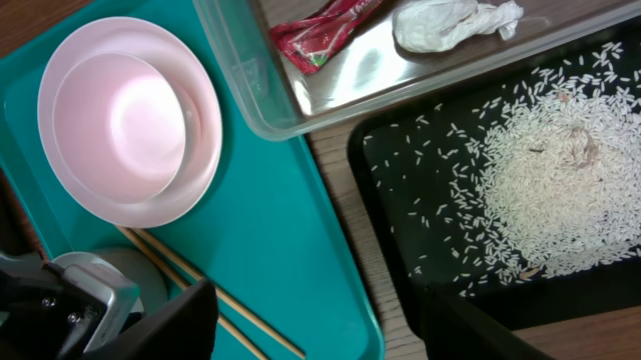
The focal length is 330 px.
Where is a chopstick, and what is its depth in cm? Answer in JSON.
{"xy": [127, 233], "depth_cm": 32.5}
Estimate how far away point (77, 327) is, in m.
0.188
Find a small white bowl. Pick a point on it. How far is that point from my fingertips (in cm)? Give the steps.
Where the fingertips would meet: at (317, 297), depth ≈ 9.5 cm
Small white bowl: at (118, 118), depth ≈ 30.5 cm
Ahead = object depth - fingertip depth = 30.5 - 9.5 = 21.0 cm
Right of the fingertips ≈ -18.8 cm
Down from the fingertips ≈ -9.2 cm
Distance = sqrt(ahead^2 + right^2 + down^2) = sqrt(21.0^2 + (-18.8)^2 + (-9.2)^2) = 29.6 cm
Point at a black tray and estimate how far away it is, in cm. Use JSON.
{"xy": [599, 290], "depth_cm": 24.7}
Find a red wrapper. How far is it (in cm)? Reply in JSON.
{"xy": [310, 39], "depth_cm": 25.4}
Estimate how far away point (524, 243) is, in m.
0.263
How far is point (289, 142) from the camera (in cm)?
28.4
